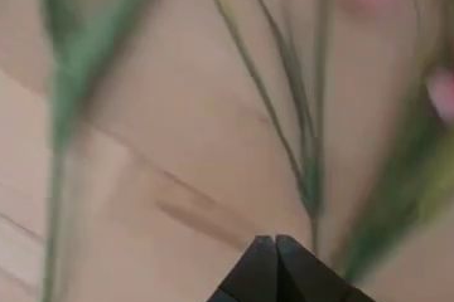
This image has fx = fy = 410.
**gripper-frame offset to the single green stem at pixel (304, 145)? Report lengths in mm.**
right 23, then up 4, then forward 88

